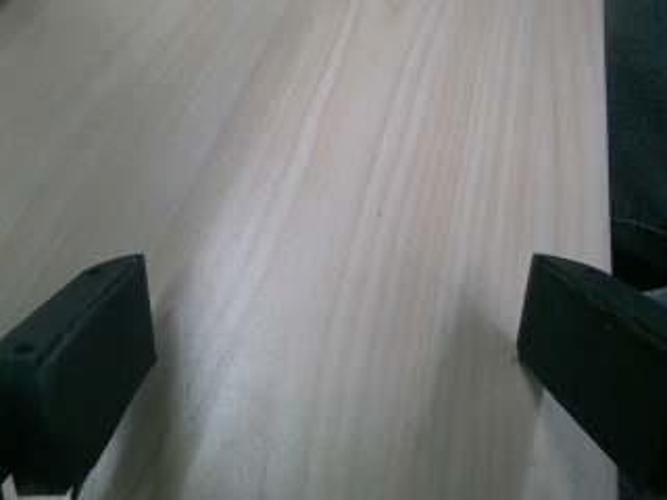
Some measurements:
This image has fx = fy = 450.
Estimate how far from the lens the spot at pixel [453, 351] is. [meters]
0.111 meters.
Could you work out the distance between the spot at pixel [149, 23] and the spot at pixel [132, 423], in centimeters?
13.5 centimeters.
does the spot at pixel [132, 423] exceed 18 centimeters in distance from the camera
Nope.
